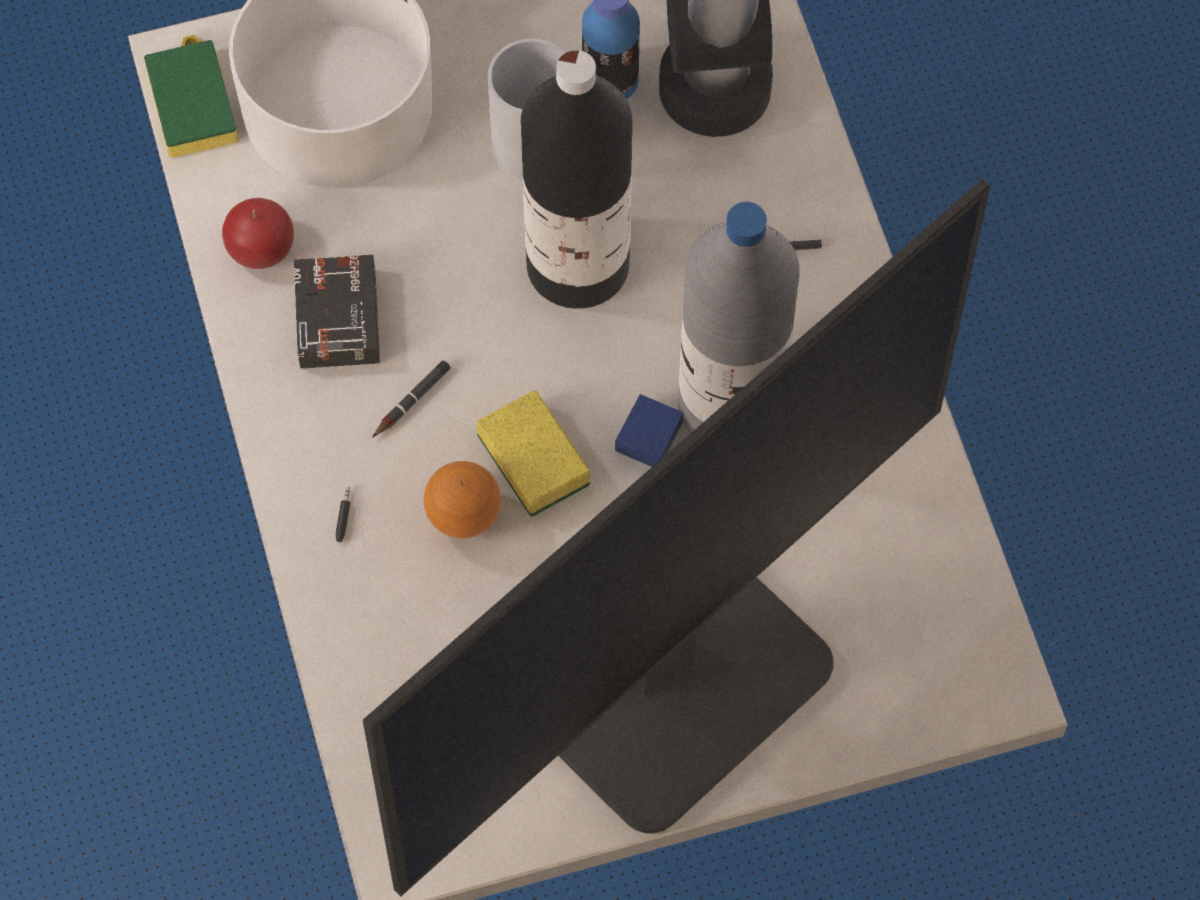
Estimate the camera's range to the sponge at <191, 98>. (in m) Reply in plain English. It's about 2.78 metres away.
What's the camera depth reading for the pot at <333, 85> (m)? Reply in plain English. The camera is 2.81 metres from the pot at <333, 85>.
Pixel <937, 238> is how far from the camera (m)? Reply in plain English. It's 2.25 metres away.
